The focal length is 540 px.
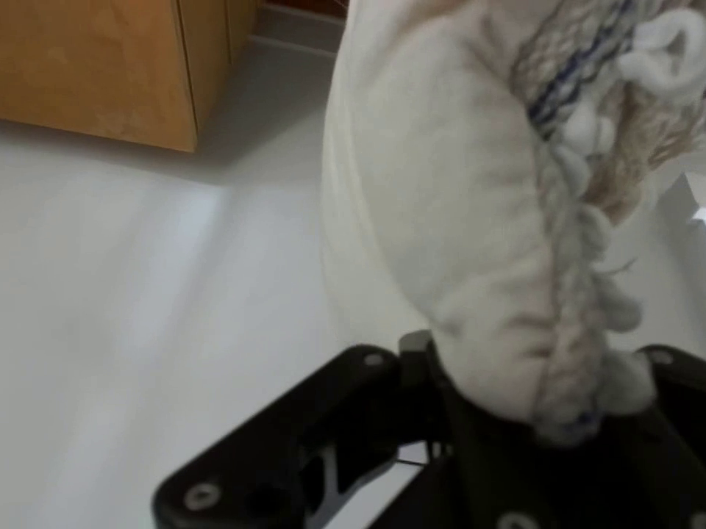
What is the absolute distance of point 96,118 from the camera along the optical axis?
38.65 inches

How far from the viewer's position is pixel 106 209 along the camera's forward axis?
0.999m

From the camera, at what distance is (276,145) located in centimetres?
117.2

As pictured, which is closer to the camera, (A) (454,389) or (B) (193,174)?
(A) (454,389)

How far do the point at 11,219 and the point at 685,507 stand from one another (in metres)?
1.095

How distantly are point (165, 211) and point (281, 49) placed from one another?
2.043ft

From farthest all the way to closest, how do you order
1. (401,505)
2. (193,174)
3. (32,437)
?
(193,174) > (32,437) > (401,505)

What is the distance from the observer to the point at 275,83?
4.303 ft

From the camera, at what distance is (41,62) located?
90.9 centimetres

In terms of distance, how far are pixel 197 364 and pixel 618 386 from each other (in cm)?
79.6

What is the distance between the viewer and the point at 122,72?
2.952ft

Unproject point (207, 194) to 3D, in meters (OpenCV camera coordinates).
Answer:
(-0.280, -0.136, 1.057)

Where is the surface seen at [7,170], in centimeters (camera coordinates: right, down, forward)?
(-63.4, -17.3, 102.5)

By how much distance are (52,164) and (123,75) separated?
270mm

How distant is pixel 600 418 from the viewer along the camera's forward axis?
9.2 centimetres

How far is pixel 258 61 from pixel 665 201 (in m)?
1.029

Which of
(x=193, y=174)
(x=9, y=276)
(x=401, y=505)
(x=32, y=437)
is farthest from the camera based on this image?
(x=193, y=174)

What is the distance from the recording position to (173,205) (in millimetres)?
1028

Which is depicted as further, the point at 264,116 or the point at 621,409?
the point at 264,116

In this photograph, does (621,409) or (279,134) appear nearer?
(621,409)

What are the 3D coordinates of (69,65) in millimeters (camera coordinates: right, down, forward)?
(-463, -326, 906)

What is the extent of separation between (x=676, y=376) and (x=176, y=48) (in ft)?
2.942

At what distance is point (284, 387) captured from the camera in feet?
2.701
